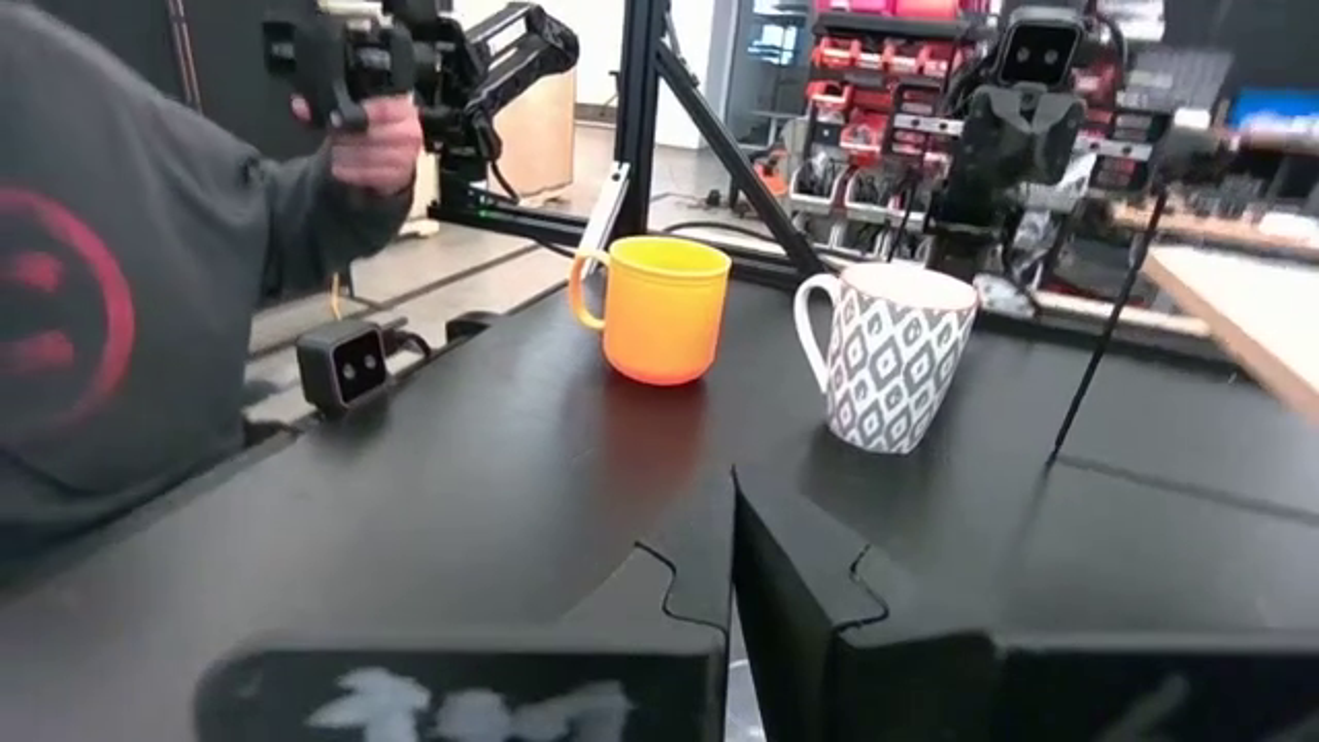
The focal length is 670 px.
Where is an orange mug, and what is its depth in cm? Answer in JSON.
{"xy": [666, 289], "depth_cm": 45.6}
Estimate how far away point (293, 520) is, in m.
0.330
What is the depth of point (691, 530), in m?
0.091
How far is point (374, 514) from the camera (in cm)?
34.0
